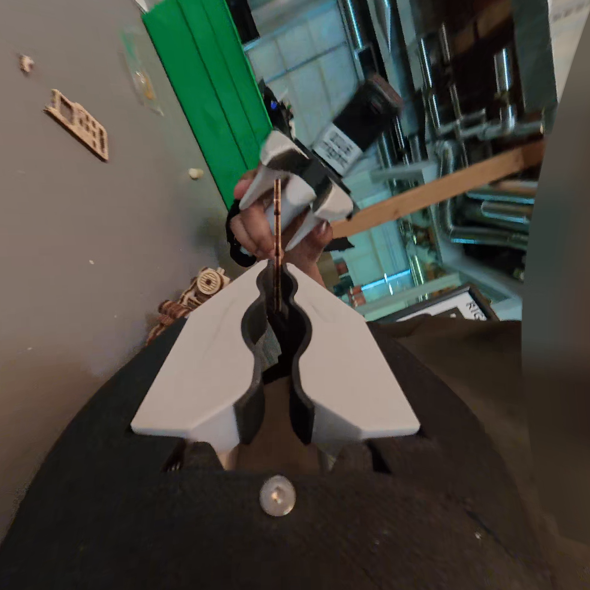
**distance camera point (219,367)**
78 millimeters.

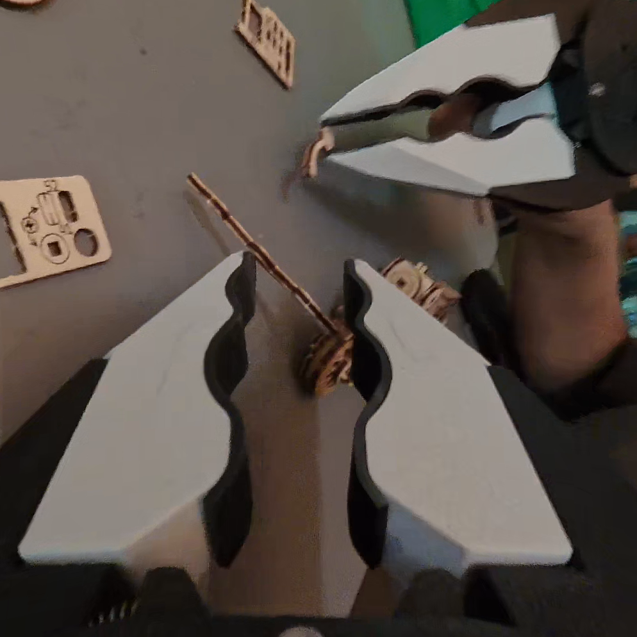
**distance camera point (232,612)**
158 millimeters.

